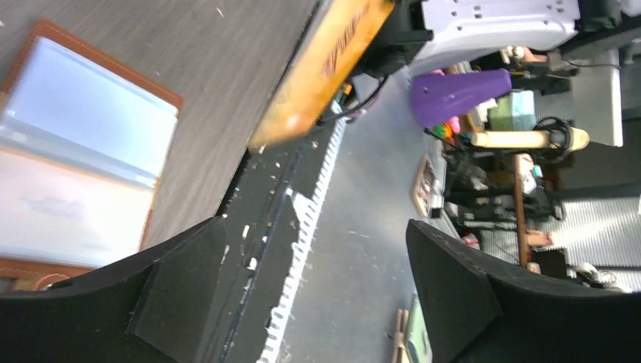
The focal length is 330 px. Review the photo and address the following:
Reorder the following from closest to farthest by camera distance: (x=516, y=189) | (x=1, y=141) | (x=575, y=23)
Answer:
(x=1, y=141), (x=575, y=23), (x=516, y=189)

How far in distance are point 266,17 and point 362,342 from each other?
1.495 ft

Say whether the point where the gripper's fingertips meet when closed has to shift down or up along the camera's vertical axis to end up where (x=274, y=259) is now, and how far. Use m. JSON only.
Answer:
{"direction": "down", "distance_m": 0.065}

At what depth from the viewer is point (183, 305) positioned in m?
0.101

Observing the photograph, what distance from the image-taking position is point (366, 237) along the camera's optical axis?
521 mm

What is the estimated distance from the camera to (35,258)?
7.36 inches

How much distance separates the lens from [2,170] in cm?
18.3

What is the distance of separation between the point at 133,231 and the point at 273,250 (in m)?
0.151

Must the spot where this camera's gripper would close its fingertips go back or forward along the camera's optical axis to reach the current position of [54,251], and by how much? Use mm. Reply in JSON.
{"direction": "forward", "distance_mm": 45}

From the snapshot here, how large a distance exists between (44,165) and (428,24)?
382 millimetres

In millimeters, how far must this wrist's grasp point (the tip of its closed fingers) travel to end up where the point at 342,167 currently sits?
341

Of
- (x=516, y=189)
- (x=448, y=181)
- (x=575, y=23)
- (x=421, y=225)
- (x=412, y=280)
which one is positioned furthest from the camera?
(x=516, y=189)

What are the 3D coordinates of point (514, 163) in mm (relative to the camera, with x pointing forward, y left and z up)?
(2900, -1732, 167)

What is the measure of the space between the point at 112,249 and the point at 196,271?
0.148m

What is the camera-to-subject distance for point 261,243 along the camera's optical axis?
0.344 metres

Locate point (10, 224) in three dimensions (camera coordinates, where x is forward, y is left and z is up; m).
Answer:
(0.181, 0.173, -0.024)

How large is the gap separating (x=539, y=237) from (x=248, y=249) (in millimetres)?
2783

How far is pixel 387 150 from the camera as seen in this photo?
2.048 ft

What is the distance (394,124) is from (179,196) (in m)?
0.499

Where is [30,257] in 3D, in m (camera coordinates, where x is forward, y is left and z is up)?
(0.185, 0.166, -0.043)

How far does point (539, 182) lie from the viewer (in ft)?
9.169

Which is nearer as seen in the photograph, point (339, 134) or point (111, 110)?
point (111, 110)

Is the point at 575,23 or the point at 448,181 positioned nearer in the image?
the point at 575,23

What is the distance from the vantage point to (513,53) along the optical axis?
1.132m

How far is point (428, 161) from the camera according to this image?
79.5 centimetres

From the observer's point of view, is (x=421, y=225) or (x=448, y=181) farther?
(x=448, y=181)

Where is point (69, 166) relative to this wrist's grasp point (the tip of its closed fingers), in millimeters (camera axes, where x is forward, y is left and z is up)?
(58, 158, 28)
